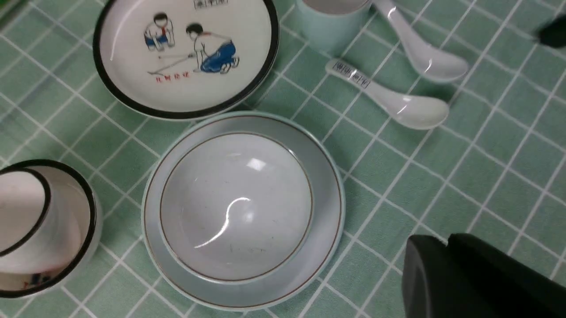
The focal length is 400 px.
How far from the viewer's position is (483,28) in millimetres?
434

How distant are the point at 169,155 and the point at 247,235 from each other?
0.104 m

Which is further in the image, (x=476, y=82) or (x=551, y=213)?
(x=476, y=82)

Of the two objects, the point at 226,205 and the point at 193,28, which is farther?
the point at 193,28

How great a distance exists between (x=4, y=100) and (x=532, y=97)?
0.543m

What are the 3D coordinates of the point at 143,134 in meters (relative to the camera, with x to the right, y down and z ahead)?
(-0.142, -0.029, 0.402)

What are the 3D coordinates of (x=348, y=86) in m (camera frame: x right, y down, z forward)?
(0.066, -0.081, 0.415)

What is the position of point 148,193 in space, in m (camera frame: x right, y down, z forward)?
(-0.123, 0.027, 0.360)

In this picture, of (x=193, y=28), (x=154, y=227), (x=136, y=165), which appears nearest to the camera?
(x=154, y=227)

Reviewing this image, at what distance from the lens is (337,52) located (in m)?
0.427

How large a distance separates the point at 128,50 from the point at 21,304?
0.262 m

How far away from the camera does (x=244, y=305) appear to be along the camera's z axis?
0.329m

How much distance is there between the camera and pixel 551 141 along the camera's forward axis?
0.391 meters

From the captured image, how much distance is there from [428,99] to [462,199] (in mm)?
101

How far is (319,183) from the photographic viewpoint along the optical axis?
1.203 ft

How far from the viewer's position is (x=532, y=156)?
0.387 meters

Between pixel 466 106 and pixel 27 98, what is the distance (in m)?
0.451

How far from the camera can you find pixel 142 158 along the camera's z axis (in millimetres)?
394

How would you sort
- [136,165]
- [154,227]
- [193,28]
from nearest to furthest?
[154,227]
[136,165]
[193,28]

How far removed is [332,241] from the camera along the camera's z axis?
1.135 feet

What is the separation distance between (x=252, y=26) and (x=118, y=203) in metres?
0.226

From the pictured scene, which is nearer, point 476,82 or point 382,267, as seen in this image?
point 382,267

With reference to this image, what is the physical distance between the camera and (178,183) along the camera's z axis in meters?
0.351
